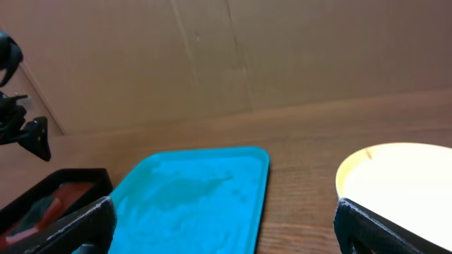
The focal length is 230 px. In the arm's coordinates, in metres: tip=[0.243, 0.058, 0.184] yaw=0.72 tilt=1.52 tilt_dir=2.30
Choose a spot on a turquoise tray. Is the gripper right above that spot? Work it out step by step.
Turquoise tray: pixel (187, 197)
Spot straight below the gripper: below the picture
Offset right in the picture ≈ -0.118 m
Offset up in the picture ≈ 0.225 m
Picture right, in the arm's axes = (cos(yaw), sin(yaw)) = (cos(0.72), sin(0.72)) = (0.752, 0.659)
Picture up, in the arm's axes = (-sin(yaw), cos(yaw)) = (-0.659, 0.752)
Move = offset right · picture right + offset up · picture up = -0.118 · (0.752, 0.659) + 0.225 · (-0.659, 0.752) = (-0.237, 0.091) m
Goal = tip + move = (0.243, 0.058) + (-0.237, 0.091) = (0.006, 0.149) m
Length of the move = √((-0.237)² + 0.091²) = 0.254 m
Lined up (within 0.02 m)? 0.254 ≥ 0.02, so no
